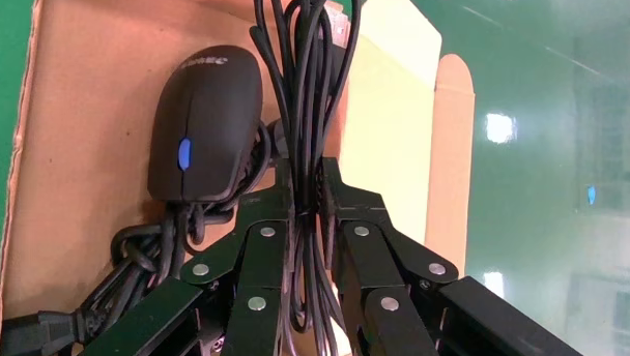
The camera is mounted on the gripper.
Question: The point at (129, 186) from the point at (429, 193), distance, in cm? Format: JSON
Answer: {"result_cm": 27.7}

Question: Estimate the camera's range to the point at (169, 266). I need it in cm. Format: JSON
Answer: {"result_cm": 24.7}

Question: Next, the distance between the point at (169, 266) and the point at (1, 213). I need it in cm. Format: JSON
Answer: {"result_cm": 8.8}

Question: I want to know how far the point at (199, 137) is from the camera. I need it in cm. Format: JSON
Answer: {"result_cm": 24.5}

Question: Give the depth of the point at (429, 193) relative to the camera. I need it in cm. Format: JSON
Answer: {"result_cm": 42.8}

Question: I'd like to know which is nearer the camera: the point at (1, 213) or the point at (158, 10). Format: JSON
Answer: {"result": "point at (1, 213)"}

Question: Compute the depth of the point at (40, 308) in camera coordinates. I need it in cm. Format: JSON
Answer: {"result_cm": 21.9}

